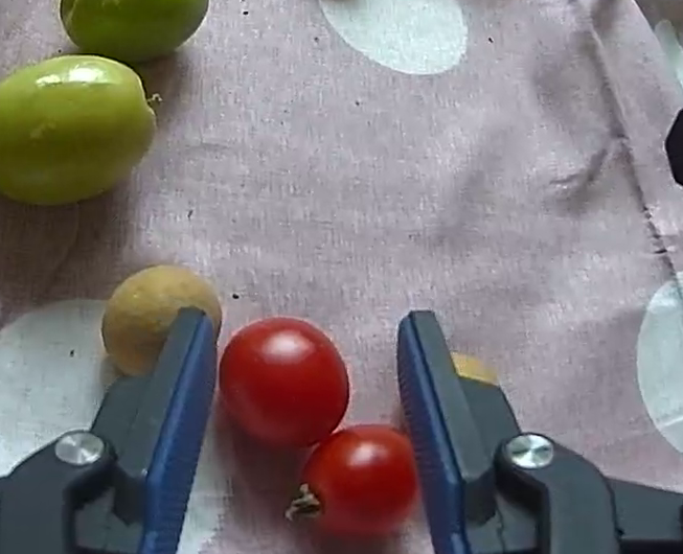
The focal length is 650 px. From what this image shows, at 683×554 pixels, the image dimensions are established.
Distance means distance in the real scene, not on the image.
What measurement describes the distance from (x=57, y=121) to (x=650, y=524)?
13.2 centimetres

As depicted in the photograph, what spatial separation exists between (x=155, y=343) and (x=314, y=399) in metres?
0.04

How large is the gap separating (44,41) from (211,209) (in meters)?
0.07

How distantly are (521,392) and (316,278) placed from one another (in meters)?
0.07

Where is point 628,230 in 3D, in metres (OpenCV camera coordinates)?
(0.106, -0.014, 0.221)

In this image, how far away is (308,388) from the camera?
13.5cm

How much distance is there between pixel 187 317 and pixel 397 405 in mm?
71

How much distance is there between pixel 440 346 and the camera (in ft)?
0.36

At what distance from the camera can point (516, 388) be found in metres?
0.18

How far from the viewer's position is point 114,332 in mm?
129

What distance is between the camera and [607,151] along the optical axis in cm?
23.1

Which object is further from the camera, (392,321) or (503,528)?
(392,321)

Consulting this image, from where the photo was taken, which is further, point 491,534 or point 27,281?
point 27,281

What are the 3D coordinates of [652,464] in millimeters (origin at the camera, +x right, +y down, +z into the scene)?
(99, 64, 184)

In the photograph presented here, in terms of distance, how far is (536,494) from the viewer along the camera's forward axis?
77mm

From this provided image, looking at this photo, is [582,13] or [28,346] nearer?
[28,346]

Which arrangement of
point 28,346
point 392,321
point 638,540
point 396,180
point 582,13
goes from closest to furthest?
point 638,540
point 28,346
point 392,321
point 396,180
point 582,13

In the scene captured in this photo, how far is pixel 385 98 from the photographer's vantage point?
0.689 feet

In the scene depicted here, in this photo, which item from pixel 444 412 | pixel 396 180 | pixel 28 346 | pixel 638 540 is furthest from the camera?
pixel 396 180

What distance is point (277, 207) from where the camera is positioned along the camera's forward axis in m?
0.18

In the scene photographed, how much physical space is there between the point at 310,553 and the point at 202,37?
0.15 m

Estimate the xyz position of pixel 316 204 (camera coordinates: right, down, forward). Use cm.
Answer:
(-0.7, -2.1, 18.3)

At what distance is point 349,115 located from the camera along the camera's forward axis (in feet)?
0.66
